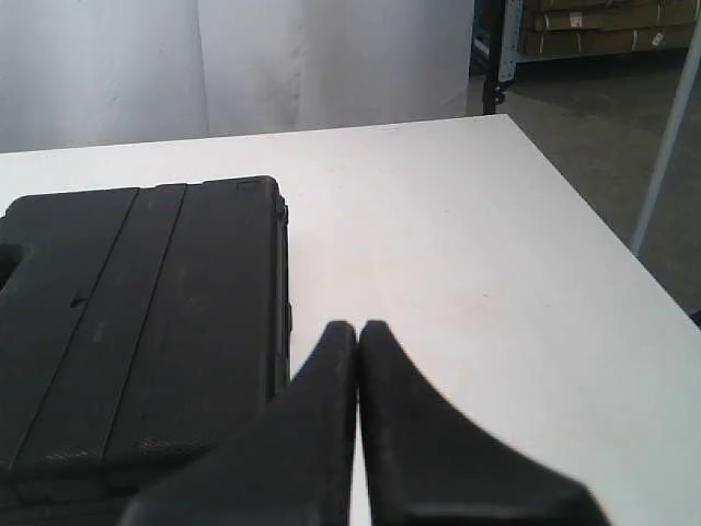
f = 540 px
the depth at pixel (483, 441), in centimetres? 7 centimetres.
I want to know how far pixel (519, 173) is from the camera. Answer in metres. 0.56 metres.
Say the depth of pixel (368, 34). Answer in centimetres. 77 centimetres.
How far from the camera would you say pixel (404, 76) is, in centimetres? 82 centimetres.
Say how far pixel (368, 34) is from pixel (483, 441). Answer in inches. 30 inches.
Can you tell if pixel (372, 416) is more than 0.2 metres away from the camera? No.
